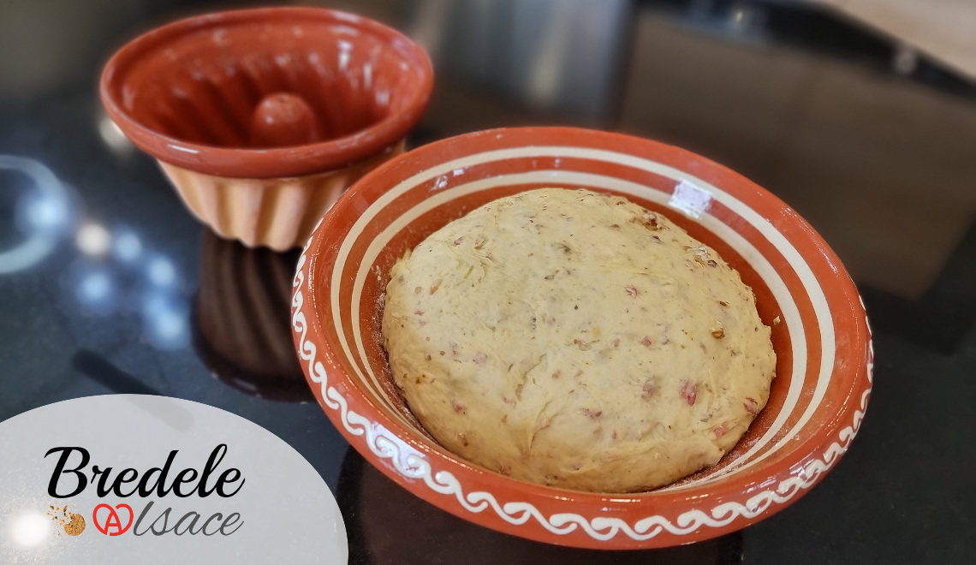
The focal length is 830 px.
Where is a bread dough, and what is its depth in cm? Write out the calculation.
Location: (576, 343)
Endpoints: (385, 302), (769, 382)
Apparent size = √((769 − 385)² + (382 − 302)²) = 392 px
Physical size ≈ 21.0 cm
Distance = focal length × physical size ÷ apparent size = 830 × 21.0 ÷ 392 = 44.5 cm
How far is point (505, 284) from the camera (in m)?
0.466
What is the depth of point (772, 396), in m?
0.460
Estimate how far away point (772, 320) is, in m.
0.493
